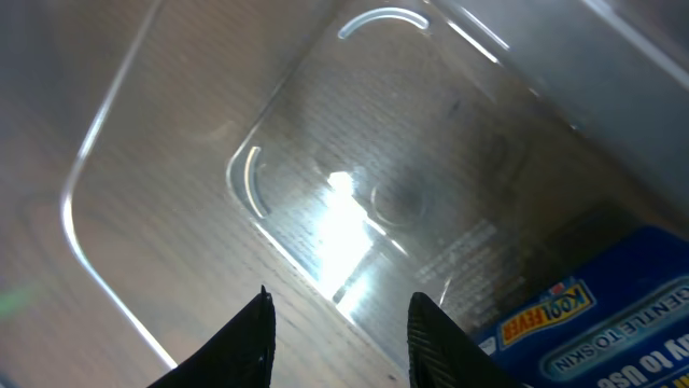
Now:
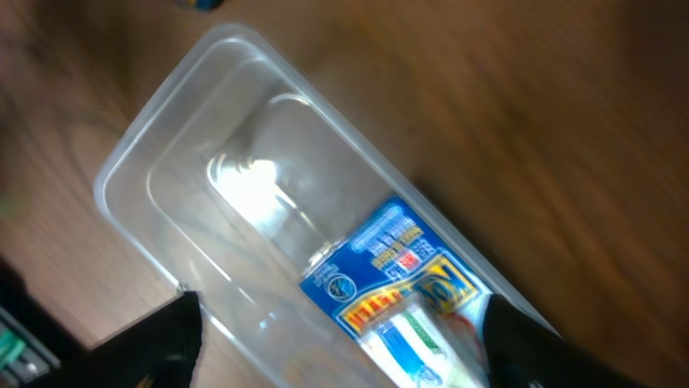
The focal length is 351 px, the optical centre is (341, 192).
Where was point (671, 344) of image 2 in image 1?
out of view
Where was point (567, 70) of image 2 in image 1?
out of view
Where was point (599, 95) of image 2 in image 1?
out of view
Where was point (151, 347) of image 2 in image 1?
on the gripper
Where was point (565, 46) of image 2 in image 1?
out of view
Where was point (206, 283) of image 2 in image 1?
out of view
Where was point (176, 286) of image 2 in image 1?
out of view
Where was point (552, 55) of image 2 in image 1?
out of view
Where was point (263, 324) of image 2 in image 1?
out of view
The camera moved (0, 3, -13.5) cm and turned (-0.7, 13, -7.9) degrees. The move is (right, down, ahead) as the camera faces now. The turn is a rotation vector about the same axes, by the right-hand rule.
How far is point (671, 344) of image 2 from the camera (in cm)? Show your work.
Same point in image 1: out of view, so can't triangulate
Depth by eye ≈ 26.3 cm
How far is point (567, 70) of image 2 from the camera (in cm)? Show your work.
Same point in image 1: out of view, so can't triangulate
Depth by eye ≈ 23.6 cm
